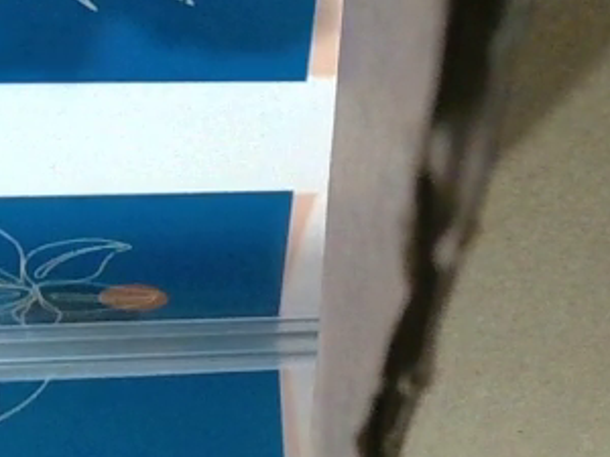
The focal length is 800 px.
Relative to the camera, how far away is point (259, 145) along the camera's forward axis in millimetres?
509

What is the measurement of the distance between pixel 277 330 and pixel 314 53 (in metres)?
0.41

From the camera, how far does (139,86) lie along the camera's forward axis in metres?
0.45

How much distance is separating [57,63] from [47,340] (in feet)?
1.35

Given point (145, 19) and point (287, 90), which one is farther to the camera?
point (287, 90)

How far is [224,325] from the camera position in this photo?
78.4 centimetres

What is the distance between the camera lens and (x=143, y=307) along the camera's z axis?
743 mm

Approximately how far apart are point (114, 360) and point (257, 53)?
1.451ft

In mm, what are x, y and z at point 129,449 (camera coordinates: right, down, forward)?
(-166, 210, 751)

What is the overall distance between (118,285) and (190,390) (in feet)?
0.48

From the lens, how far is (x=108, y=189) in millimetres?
547

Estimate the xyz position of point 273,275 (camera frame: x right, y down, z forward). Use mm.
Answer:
(-27, 41, 694)

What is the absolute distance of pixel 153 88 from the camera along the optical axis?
0.45 m

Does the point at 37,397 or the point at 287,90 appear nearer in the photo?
the point at 287,90

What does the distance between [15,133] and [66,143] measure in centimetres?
2.9

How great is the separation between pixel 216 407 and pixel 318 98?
0.41m

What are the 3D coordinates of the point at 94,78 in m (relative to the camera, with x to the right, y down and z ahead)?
(-0.113, -0.080, 0.440)

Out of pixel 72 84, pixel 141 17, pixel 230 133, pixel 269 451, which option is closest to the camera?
pixel 141 17

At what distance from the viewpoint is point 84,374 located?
0.78m

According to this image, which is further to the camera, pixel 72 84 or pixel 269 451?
pixel 269 451

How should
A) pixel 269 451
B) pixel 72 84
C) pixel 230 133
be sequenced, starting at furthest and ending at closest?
pixel 269 451, pixel 230 133, pixel 72 84

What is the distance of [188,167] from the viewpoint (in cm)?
52.9

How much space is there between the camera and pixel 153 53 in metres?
0.42
